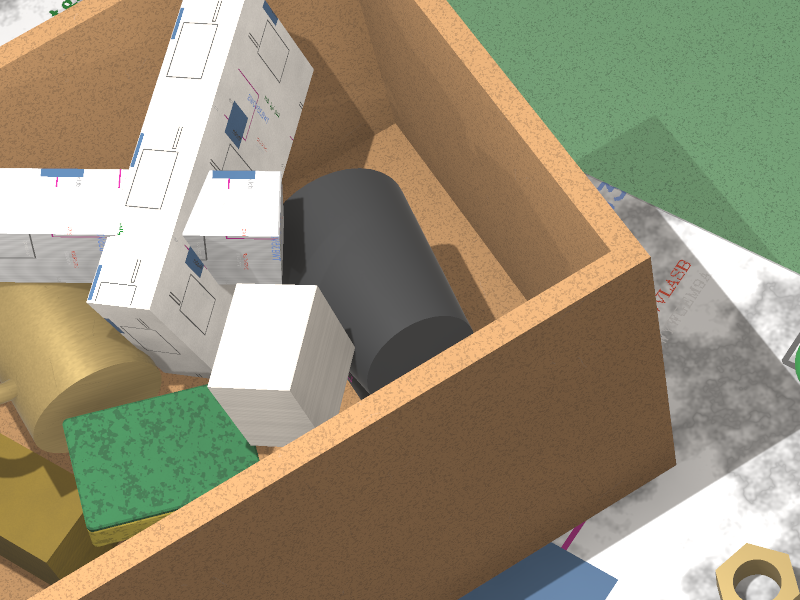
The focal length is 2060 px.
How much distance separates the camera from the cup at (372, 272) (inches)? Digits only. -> 40.5
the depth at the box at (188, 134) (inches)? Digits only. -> 39.9
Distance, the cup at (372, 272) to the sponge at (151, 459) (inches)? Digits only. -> 5.6
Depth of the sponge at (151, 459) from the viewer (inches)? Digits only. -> 40.2
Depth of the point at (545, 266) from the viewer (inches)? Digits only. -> 42.8
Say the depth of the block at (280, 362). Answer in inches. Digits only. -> 37.7
